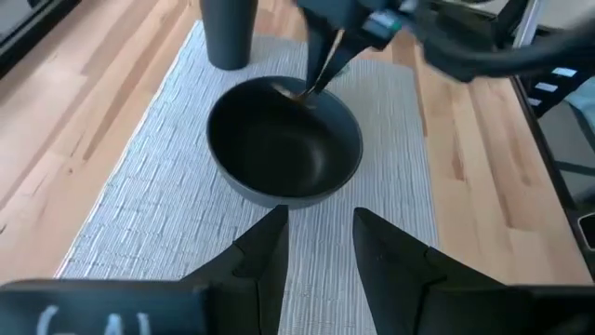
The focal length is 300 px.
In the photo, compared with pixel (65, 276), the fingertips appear higher.
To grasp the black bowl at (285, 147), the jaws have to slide left.
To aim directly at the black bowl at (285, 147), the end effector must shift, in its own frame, down.
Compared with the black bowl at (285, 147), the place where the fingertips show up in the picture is lower.
